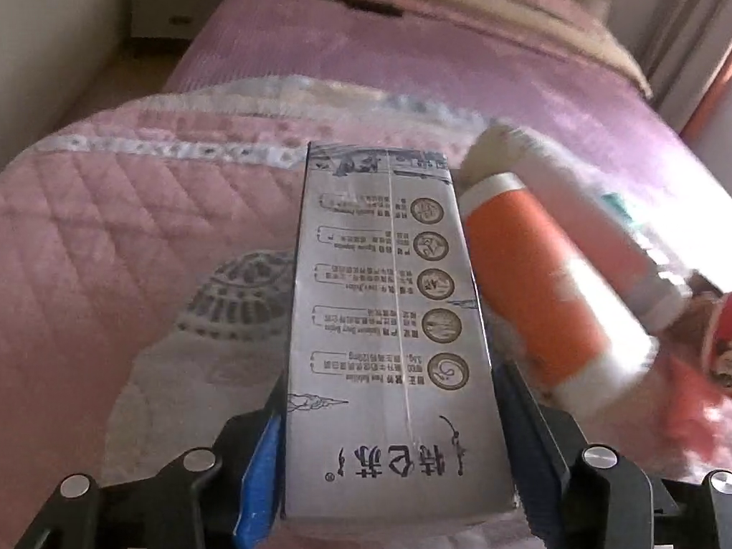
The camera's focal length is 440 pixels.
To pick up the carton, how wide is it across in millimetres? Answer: Something like 52 millimeters.
